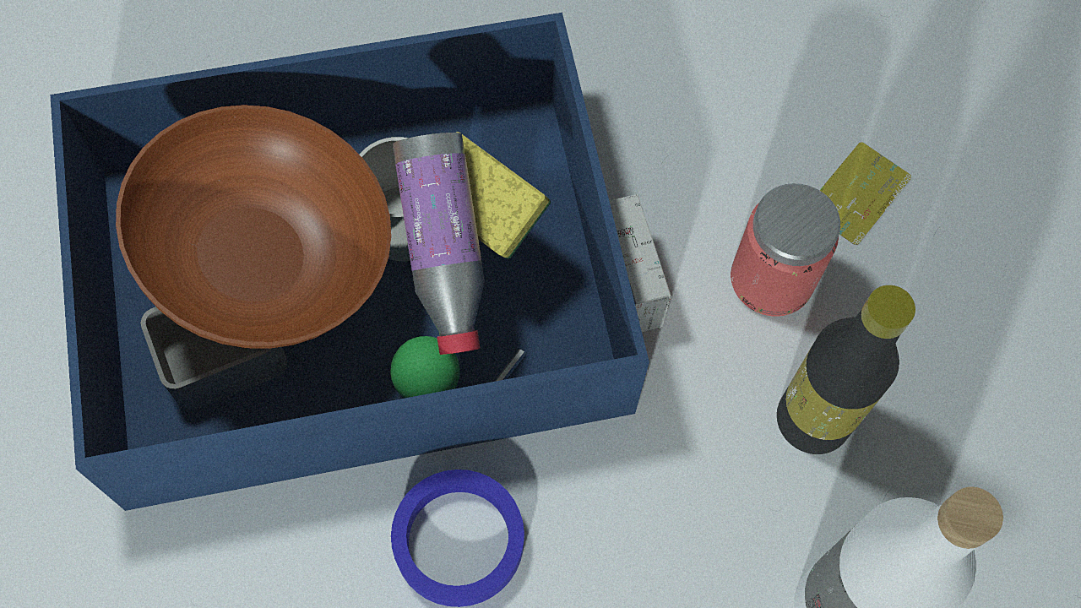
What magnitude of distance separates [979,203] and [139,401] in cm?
71.2

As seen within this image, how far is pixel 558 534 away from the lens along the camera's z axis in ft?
3.251

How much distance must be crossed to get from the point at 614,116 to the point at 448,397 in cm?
34.7

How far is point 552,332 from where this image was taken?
1.051m

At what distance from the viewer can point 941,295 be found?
1.072 meters

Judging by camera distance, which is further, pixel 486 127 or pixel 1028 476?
pixel 486 127

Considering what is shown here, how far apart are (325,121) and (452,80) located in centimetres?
11.4

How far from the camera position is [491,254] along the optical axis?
1076 mm

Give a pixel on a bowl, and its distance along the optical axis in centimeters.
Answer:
[252,226], 99.7 centimeters

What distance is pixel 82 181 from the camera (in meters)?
1.017

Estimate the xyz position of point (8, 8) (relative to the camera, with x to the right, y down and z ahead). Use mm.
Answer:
(-476, -265, 1165)

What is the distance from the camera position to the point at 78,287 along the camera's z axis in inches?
37.37

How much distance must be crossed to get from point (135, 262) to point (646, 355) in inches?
14.49

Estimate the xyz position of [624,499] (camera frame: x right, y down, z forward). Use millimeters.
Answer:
(65, 151, 1002)

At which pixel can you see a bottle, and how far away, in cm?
[442,235], 92.4 cm

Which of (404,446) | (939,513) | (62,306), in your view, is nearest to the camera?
(939,513)

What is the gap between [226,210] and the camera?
0.996m

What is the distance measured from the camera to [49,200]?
1.092 metres

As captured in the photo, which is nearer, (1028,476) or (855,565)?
(855,565)
